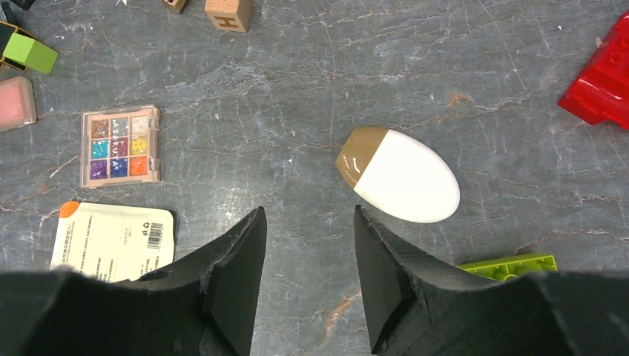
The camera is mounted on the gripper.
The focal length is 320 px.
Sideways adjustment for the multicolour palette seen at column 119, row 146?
Left: 176 mm.
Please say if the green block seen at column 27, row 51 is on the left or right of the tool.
Left.
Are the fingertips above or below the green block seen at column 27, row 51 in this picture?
Below.
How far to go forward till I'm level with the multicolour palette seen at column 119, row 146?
125 mm.
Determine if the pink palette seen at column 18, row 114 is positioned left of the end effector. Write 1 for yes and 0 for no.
1
